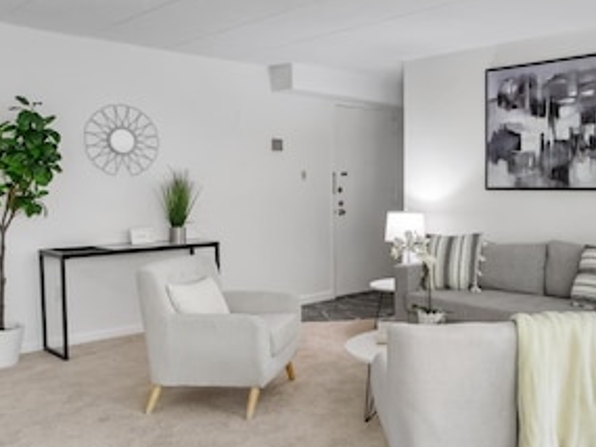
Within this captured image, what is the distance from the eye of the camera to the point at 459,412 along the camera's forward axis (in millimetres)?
2076

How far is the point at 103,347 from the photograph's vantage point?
5353 mm

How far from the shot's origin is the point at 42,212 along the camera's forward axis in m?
5.12

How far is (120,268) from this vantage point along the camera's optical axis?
5713 millimetres

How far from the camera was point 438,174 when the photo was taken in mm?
5686

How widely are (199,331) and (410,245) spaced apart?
5.56 ft

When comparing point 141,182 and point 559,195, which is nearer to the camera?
point 559,195

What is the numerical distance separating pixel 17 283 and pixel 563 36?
4.33 metres

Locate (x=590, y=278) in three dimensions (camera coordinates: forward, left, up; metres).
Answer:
(4.03, -1.83, -0.35)

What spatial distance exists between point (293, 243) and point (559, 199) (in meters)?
2.76

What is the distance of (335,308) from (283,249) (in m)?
0.75

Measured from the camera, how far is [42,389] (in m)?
4.33

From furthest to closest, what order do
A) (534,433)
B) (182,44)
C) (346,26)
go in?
(182,44) > (346,26) > (534,433)

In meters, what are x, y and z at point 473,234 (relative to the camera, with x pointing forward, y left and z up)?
(4.95, -1.32, -0.09)

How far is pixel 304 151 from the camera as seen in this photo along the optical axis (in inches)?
267

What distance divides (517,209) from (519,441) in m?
3.31

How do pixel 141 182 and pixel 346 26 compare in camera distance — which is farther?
pixel 141 182

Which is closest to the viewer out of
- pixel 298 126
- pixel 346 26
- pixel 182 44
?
pixel 346 26

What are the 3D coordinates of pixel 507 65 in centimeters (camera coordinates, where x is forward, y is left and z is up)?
(508, -164, 124)

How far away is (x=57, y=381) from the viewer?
448cm

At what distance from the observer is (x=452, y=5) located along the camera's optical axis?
404 centimetres

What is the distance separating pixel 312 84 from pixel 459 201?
1.80 meters
